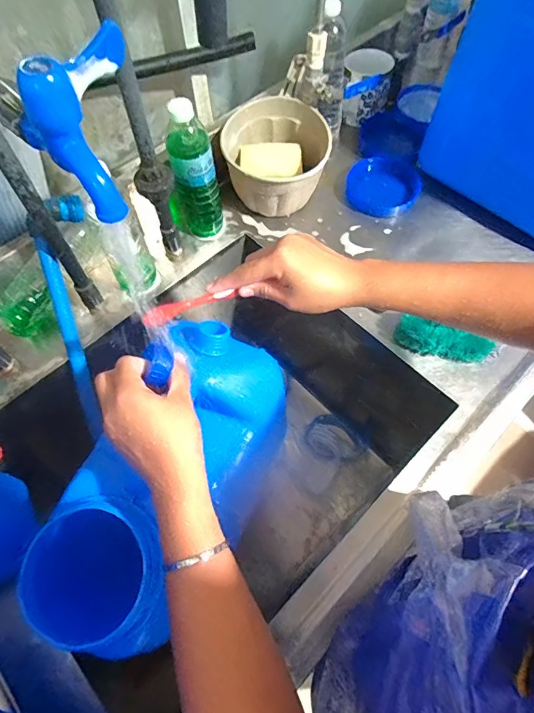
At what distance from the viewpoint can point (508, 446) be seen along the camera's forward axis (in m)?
1.441

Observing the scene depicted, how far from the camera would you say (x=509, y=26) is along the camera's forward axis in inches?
20.24

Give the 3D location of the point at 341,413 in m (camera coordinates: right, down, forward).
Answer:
(0.156, 0.120, 0.878)

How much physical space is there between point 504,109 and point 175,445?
2.011 ft

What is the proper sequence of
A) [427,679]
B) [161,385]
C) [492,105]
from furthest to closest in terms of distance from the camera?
[492,105] > [161,385] > [427,679]

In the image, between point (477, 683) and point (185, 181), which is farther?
point (185, 181)

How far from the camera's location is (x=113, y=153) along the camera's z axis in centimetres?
72.0

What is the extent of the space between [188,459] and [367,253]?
0.479 metres

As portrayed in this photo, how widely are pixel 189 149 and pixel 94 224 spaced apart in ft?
0.549

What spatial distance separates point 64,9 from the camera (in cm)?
55.1

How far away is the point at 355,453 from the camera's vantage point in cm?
86.5

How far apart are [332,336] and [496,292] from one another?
45.3 centimetres

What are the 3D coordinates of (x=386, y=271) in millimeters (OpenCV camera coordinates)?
(113, -80, 394)

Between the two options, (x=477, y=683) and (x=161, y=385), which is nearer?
(x=477, y=683)

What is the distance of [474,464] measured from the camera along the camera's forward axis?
1472mm

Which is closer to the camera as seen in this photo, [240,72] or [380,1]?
[240,72]

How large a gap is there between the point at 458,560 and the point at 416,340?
377 mm

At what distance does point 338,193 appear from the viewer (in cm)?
73.5

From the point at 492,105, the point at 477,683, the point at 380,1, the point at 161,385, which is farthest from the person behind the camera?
the point at 380,1

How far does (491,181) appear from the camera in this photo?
0.642 meters

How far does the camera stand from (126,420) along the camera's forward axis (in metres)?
0.337

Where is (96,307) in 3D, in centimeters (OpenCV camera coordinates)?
(-24.4, -7.1, 59.7)

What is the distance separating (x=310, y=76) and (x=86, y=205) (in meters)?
0.387
